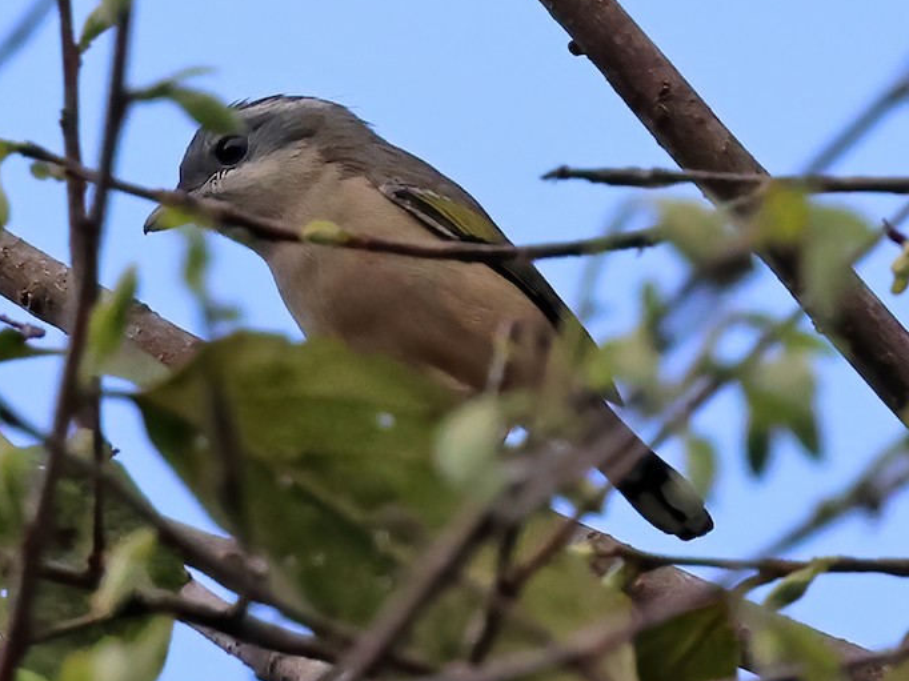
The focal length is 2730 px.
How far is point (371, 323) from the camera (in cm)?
60.2
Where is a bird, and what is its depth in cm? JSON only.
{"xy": [411, 291], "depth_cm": 59.9}
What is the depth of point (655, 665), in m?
0.36
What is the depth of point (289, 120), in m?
0.68
